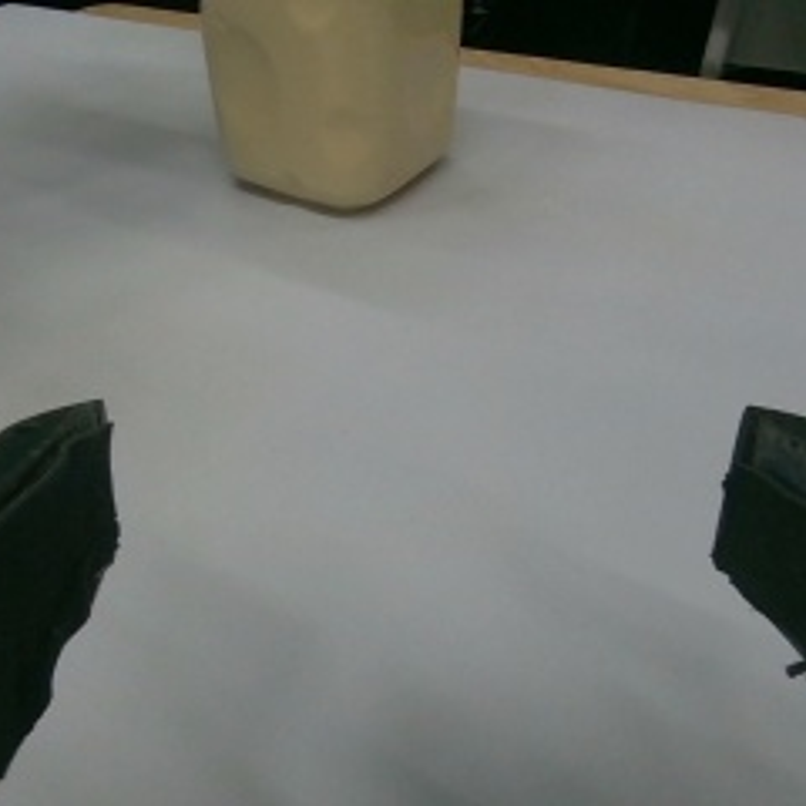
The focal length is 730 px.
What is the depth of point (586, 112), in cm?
36.6
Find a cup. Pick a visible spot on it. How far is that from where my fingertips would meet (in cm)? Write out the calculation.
Where the fingertips would meet: pixel (399, 444), depth ≈ 11.2 cm
Cup: pixel (334, 92), depth ≈ 25.9 cm
Forward = object depth - fingertip depth = 25.9 - 11.2 = 14.7 cm
Right of the fingertips ≈ -1.1 cm
Down from the fingertips ≈ -11.7 cm
Straight-line distance = √(forward² + right² + down²) = √(14.7² + (-1.1)² + (-11.7)²) = 18.8 cm
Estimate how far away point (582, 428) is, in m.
0.200
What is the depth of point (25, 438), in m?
0.080
